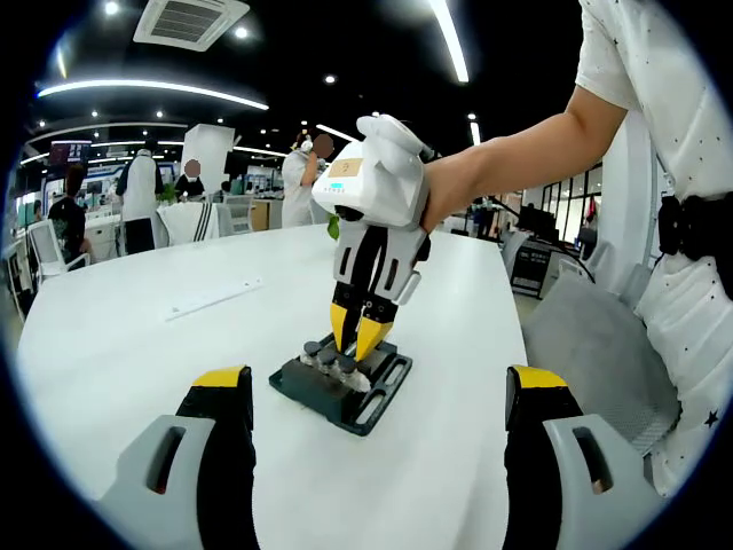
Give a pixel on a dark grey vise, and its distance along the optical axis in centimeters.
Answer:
(368,403), 24.7 centimeters

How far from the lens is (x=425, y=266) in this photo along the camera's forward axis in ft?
2.882

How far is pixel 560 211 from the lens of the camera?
4.496m

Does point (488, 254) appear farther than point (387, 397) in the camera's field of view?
Yes

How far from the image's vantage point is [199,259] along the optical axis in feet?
2.169

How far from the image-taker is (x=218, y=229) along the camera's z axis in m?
1.003

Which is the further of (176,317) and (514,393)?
(176,317)

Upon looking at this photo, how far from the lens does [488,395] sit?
0.264m

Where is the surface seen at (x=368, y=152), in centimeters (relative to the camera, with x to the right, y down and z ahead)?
(-0.4, -7.4, 14.8)

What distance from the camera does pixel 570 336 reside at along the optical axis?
292 mm

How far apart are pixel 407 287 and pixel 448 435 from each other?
17.4 cm

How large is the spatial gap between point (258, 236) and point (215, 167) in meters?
5.328

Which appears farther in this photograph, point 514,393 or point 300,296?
point 300,296

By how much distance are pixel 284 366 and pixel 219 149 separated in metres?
6.476

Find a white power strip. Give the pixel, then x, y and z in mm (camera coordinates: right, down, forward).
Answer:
(211, 300), at (-346, 74, 425)

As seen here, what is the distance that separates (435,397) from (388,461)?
11.4 cm

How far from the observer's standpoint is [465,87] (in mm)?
2810

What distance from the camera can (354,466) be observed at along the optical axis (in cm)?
16.4

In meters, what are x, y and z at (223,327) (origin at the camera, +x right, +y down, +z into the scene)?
(-0.259, 0.105, 0.348)
